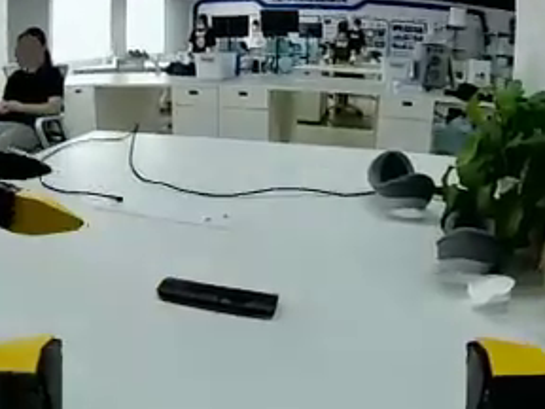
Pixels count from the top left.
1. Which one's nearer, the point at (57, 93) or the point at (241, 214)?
the point at (241, 214)
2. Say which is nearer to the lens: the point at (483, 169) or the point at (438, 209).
the point at (483, 169)
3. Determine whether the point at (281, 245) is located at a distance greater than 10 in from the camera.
yes
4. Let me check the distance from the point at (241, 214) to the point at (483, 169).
16.7 in
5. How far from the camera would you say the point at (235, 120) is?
103.0 in
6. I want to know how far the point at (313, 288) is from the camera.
20.6 in
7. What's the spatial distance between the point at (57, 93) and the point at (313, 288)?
83.3 in
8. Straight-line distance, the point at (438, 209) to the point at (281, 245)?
14.3 in
